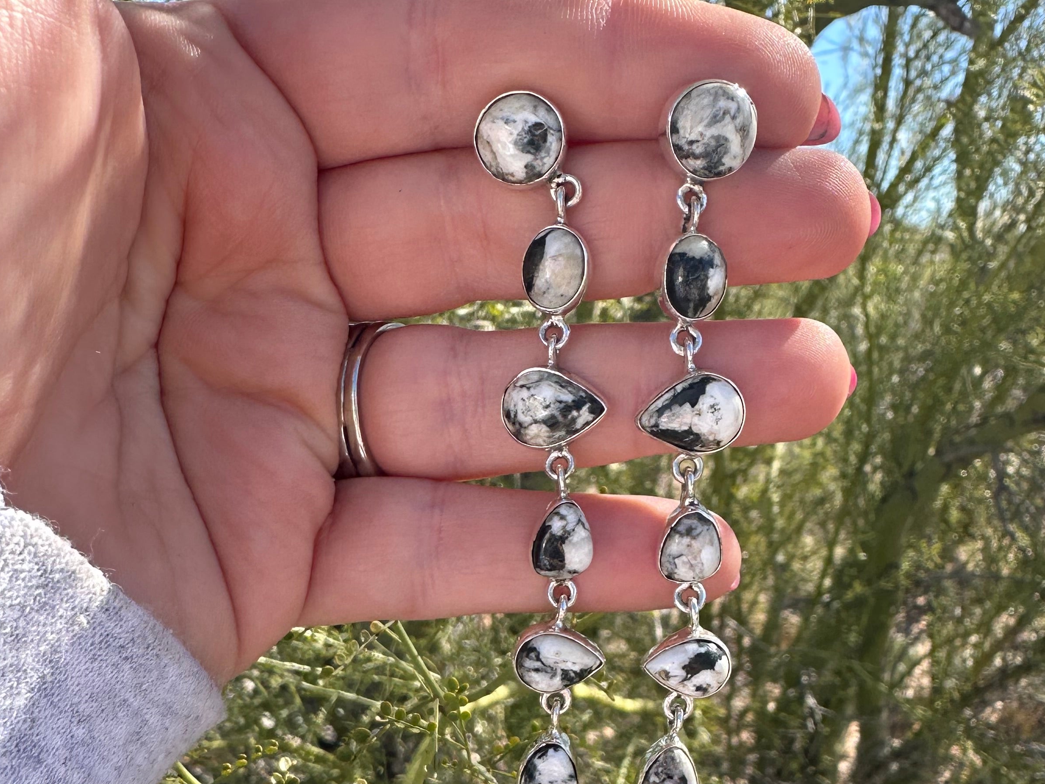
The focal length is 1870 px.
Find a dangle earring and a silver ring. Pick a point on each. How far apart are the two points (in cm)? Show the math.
Dangle earring: pixel (685, 654), depth ≈ 23.3 cm
Silver ring: pixel (352, 408), depth ≈ 24.8 cm
Gap across the image ≈ 5.5 cm
Depth gap = 24.8 - 23.3 = 1.5 cm
Straight-line distance = sqrt(gap across the image^2 + depth gap^2) = sqrt(5.5^2 + 1.5^2) = 5.7 cm
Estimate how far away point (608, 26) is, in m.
0.224
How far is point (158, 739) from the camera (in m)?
0.224
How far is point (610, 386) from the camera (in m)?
0.240
